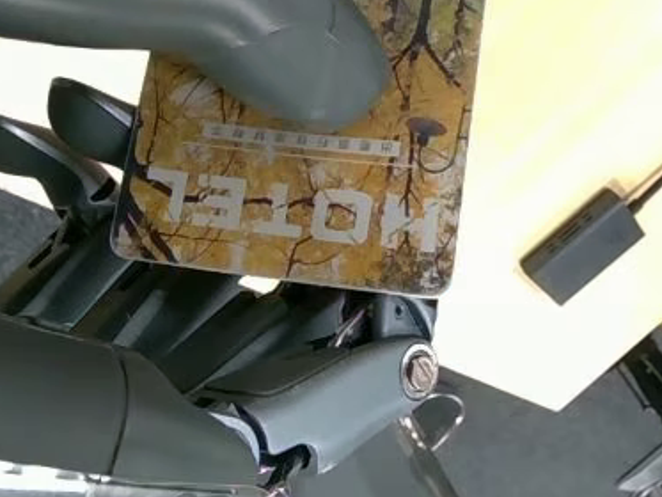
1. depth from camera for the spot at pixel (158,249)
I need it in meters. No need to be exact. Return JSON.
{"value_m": 0.12}
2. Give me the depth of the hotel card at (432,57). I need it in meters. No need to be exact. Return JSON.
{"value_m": 0.12}
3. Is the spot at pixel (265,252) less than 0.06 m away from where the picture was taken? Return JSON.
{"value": false}
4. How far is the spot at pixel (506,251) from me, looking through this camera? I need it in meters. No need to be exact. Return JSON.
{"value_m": 0.42}
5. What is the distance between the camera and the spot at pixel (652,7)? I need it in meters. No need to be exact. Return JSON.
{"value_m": 0.34}
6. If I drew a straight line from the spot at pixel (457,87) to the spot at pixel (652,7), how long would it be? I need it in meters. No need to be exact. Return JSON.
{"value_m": 0.27}
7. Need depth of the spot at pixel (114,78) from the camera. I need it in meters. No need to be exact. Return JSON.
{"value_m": 0.27}
